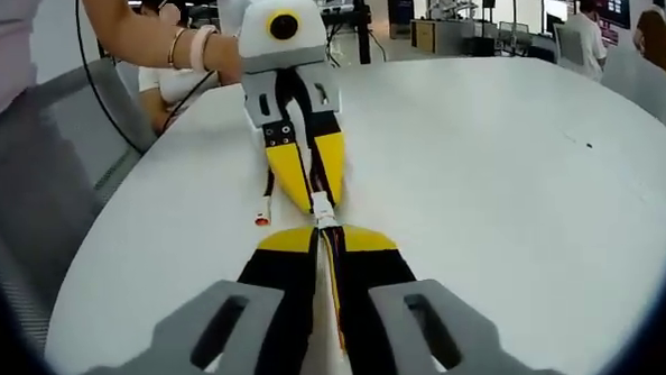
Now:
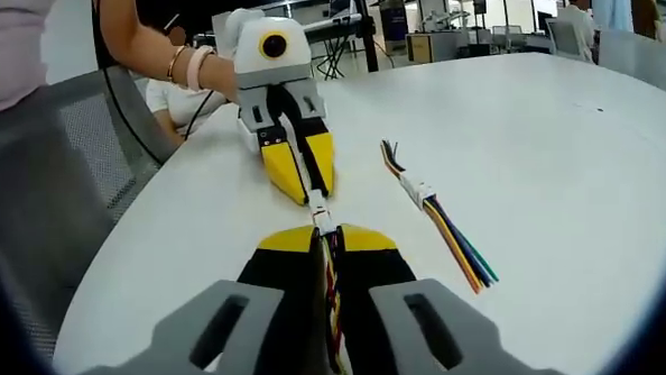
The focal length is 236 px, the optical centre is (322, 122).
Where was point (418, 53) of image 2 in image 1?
[422, 40]
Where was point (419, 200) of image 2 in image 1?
hidden
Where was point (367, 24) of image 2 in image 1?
[361, 14]
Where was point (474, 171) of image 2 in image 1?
[421, 209]
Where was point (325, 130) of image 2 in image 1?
moved
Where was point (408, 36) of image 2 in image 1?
[413, 22]
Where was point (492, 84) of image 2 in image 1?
[481, 95]
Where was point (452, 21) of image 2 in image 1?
[459, 11]
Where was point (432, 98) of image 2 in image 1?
[410, 106]
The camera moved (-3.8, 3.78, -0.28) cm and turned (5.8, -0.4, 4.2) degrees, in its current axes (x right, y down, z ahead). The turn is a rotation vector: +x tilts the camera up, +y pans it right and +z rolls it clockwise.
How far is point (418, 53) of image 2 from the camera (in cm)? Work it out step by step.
Match in image 1: (422, 40)
Lens distortion: too large to triangulate
Depth ≈ 459.6 cm
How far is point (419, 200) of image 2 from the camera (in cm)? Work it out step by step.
Match in image 1: hidden, so can't triangulate
Depth ≈ 13.4 cm
